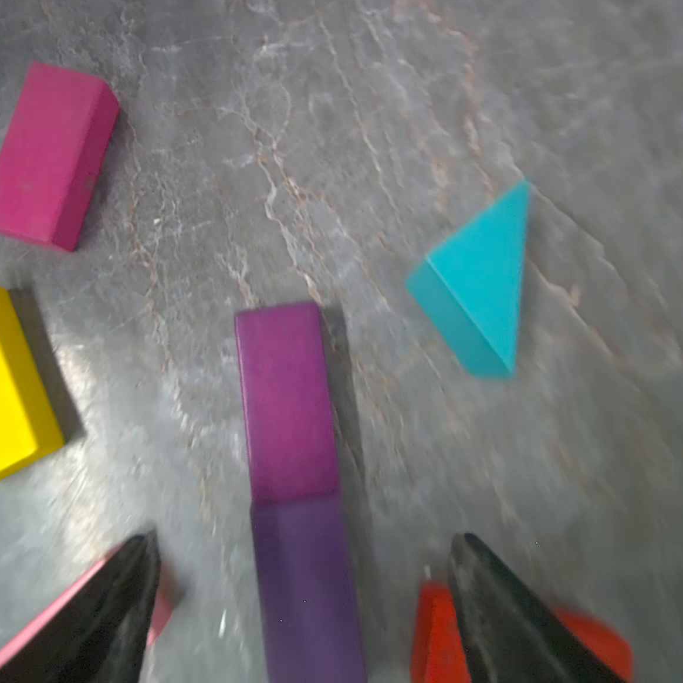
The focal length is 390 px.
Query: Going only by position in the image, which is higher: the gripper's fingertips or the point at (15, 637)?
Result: The gripper's fingertips
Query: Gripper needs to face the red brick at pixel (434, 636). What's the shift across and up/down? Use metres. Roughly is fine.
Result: Right 0.04 metres; down 0.04 metres
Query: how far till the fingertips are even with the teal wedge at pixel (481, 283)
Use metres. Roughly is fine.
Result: 0.05 metres
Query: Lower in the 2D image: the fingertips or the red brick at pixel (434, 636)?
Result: The red brick at pixel (434, 636)
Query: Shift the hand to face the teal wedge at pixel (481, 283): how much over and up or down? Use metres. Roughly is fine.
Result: Right 0.05 metres; up 0.05 metres
